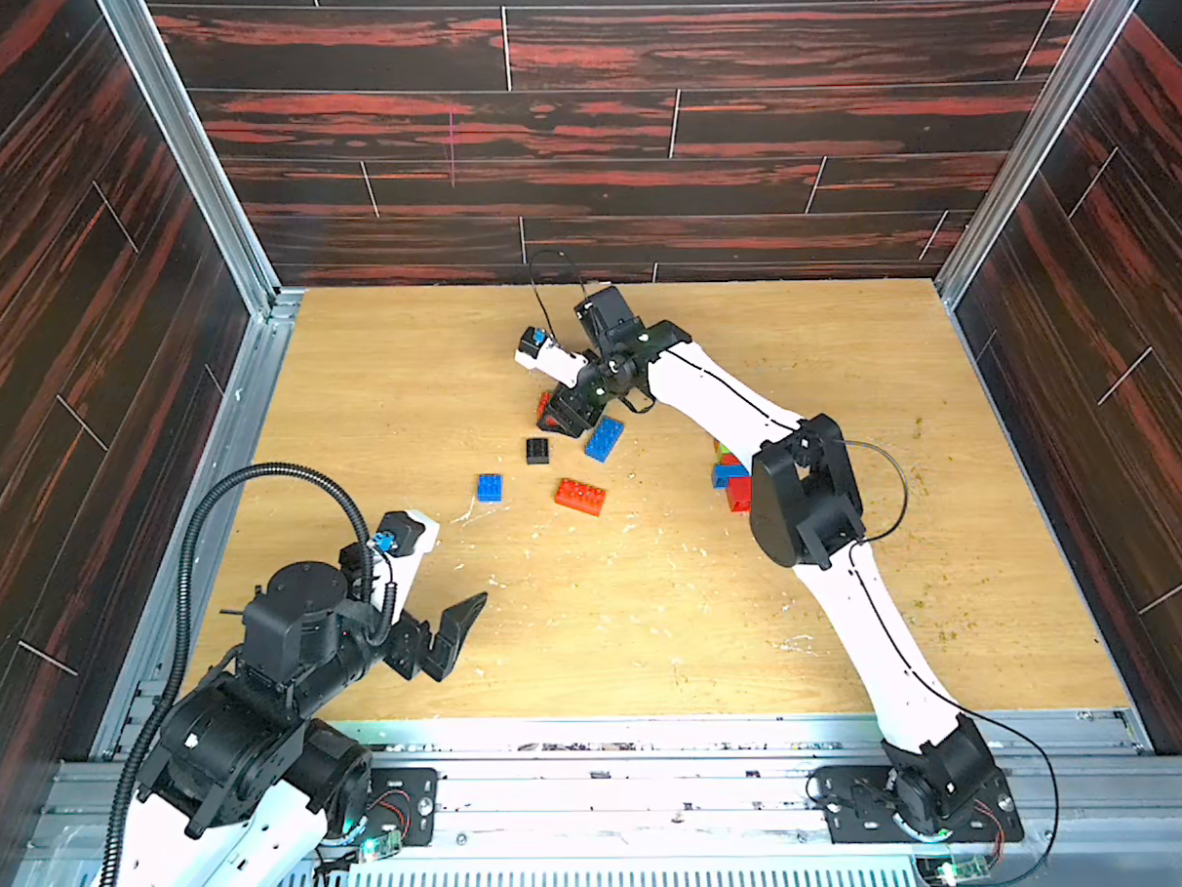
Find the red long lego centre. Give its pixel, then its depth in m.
(571, 495), 0.968 m
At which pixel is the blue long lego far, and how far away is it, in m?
(603, 442), 1.022 m
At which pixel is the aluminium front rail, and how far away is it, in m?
(520, 801), 0.766 m
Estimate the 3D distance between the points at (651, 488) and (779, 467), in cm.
36.7
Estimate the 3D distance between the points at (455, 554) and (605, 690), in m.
0.255
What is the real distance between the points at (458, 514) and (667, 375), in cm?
38.2
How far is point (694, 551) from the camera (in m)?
0.936
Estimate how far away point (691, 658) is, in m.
0.857
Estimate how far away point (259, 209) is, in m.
1.122
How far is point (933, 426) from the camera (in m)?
1.057
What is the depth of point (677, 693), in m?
0.833
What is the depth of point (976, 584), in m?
0.910
